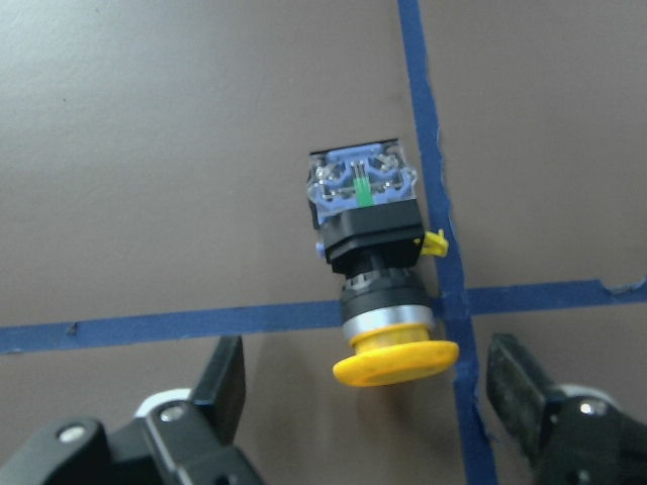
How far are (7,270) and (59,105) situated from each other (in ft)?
0.252

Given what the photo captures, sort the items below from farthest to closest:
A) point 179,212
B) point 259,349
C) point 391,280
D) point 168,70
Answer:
point 168,70 > point 179,212 > point 259,349 > point 391,280

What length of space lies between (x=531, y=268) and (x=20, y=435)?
191mm

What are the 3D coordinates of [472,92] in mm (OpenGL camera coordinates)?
(61, 65, -206)

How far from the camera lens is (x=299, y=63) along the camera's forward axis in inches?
8.45

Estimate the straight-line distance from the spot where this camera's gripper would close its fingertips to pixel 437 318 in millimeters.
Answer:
31

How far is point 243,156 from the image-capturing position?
198 millimetres

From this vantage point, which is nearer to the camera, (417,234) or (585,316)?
(417,234)

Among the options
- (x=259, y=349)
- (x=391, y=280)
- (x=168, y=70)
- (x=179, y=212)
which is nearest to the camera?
(x=391, y=280)

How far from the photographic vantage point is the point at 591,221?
0.183 m

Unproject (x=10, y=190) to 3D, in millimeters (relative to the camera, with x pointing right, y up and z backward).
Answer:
(-134, 21, -196)

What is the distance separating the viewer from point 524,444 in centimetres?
12.3

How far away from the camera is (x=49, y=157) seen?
20.1 centimetres

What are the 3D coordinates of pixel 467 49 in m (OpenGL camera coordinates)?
(0.062, 0.087, -0.214)

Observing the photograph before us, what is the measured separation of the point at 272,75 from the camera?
0.212 m

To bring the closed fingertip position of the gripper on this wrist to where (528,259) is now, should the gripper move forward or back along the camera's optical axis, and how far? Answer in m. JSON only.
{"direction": "forward", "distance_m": 0.019}

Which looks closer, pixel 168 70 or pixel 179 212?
pixel 179 212

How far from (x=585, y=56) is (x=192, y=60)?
17.8cm

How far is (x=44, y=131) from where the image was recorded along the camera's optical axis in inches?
8.10

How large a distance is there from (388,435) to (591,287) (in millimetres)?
92

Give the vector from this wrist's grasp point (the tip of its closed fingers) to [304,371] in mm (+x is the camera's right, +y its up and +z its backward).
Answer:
(-21, -7, -7)

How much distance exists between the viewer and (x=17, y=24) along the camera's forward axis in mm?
228

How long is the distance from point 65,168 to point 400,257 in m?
0.147

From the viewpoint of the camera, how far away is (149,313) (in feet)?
0.576

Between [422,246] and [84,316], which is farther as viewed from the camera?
[84,316]

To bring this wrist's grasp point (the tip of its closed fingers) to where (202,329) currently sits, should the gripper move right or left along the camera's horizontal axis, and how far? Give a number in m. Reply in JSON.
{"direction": "left", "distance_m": 0.058}

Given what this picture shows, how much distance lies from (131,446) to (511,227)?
148mm
